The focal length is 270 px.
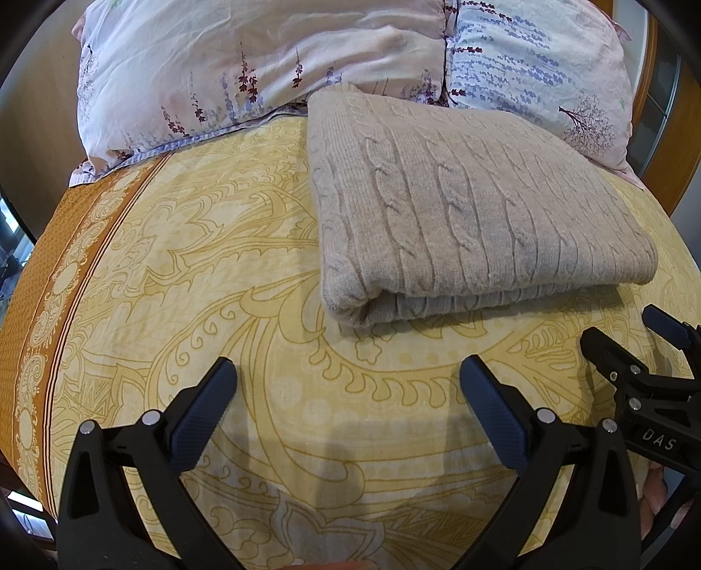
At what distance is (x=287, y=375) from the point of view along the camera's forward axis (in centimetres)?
11.3

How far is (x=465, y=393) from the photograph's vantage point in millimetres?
102

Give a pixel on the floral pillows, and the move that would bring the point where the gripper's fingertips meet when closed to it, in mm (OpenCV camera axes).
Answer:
(262, 65), offset (-93, -271, 75)

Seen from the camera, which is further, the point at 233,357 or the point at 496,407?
the point at 233,357

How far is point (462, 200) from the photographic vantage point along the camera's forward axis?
0.11 metres

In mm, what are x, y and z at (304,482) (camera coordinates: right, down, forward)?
(-18, 79, 86)

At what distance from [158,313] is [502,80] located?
1.347 feet

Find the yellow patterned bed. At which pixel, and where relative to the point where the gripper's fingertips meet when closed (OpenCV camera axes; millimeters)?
(210, 272), offset (-82, -43, 15)

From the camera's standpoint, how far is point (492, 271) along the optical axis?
103mm

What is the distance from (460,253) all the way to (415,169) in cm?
4.2

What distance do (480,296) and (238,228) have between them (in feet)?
0.49

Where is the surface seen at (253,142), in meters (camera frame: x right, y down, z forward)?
(-0.100, -0.151, 0.241)

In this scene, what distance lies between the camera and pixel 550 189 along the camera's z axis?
12.3cm

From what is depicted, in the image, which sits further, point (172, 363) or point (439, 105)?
point (439, 105)

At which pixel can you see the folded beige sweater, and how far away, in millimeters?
[464, 210], 106 millimeters

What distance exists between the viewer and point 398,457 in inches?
3.61

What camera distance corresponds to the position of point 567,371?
0.349 ft

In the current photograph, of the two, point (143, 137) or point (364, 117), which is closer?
point (364, 117)

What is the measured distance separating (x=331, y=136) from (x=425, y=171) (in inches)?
2.17

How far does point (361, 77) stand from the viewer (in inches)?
8.93
